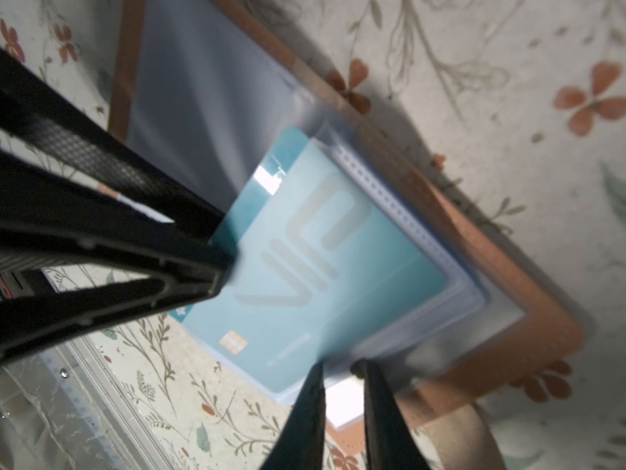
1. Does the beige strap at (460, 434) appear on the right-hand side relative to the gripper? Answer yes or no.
yes
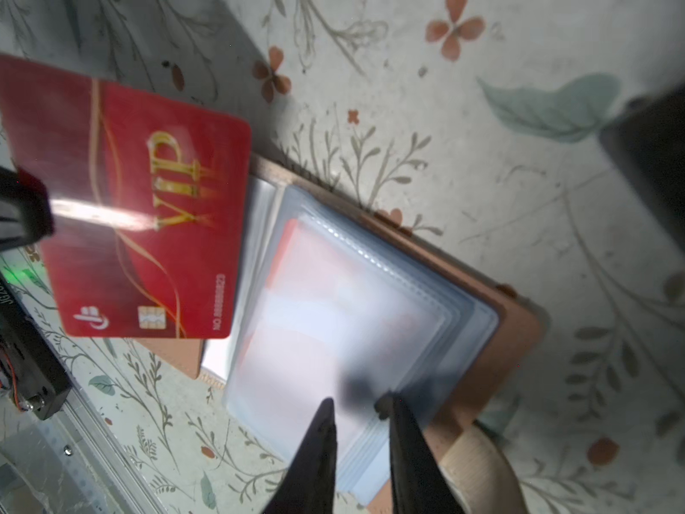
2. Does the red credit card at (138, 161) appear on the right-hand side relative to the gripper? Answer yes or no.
no
